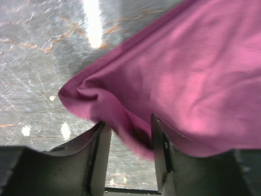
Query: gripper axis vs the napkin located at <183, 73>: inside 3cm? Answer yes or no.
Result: No
